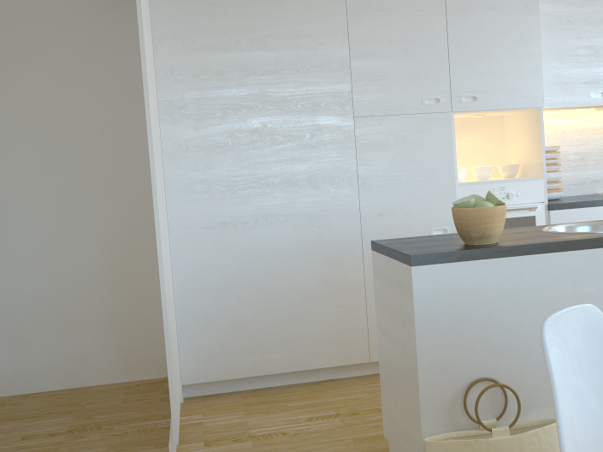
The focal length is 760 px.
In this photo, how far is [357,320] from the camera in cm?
447

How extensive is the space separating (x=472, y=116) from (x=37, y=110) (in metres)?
2.72

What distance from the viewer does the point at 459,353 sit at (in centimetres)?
267

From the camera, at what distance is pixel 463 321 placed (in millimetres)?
2668

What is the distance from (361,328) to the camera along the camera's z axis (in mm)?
4476

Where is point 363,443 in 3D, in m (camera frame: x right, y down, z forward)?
(0.29, 1.00, 3.48)

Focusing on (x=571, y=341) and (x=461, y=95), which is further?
(x=461, y=95)

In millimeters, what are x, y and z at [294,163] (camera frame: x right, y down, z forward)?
(-38, -361, 4356)

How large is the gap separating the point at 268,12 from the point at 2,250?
2.17 m

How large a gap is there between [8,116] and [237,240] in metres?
1.63

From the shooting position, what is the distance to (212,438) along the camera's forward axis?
12.2ft

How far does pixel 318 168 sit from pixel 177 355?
4.28 feet

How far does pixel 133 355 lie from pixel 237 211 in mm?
1277

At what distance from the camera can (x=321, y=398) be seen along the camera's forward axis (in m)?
4.21

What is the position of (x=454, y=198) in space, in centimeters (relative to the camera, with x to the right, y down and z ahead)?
(92, -17, 451)

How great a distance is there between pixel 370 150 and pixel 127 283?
176 cm

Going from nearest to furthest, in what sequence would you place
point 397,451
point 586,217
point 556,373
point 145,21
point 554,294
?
point 556,373
point 554,294
point 397,451
point 145,21
point 586,217

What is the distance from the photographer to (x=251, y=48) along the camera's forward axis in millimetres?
4278

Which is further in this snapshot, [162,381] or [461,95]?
[162,381]

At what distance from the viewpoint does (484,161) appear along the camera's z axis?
5122mm

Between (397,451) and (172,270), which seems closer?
(397,451)

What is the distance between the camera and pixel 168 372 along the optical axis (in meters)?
3.37

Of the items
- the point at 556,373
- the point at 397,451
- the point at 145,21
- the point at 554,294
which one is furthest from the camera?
the point at 145,21
